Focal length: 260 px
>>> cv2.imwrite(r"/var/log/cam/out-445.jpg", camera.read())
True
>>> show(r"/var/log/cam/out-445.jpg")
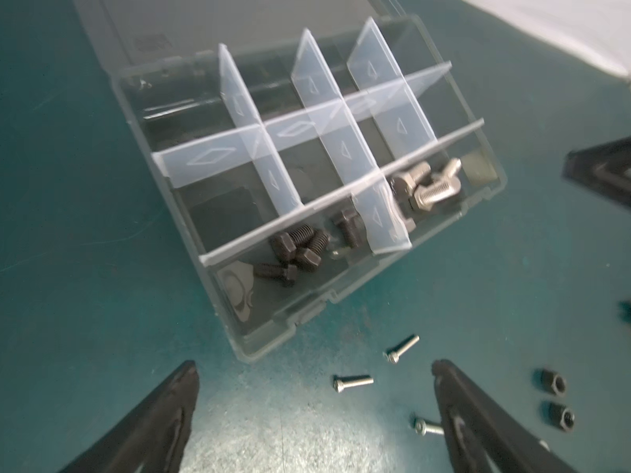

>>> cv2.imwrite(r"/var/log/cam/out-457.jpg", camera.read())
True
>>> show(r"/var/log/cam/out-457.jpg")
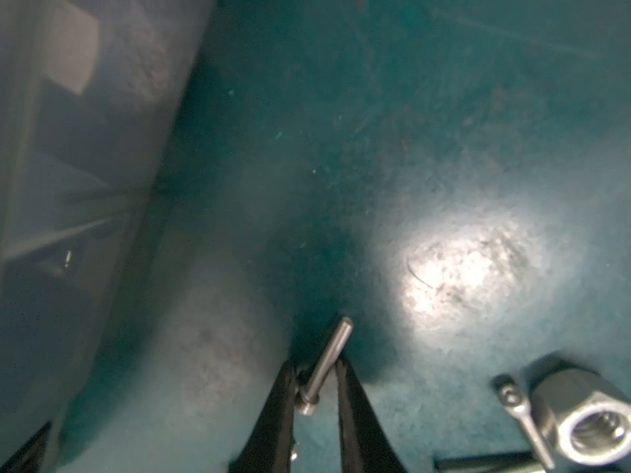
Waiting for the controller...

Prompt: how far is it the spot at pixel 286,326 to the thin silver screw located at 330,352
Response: 1.7 cm

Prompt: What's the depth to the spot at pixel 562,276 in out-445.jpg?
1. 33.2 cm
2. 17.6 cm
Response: 1

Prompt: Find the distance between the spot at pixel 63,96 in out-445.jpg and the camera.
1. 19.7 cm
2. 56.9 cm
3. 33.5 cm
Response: 1

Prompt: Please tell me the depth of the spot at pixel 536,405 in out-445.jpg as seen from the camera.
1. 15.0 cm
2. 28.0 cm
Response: 2

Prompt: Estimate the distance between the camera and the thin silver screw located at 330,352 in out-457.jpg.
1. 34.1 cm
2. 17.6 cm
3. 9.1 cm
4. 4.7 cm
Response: 3

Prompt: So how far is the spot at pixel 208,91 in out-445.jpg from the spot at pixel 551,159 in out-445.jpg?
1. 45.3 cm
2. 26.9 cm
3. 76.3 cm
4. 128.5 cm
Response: 1

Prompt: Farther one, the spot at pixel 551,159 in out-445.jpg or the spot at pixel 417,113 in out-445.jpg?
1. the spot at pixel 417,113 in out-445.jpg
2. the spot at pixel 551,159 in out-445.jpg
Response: 2

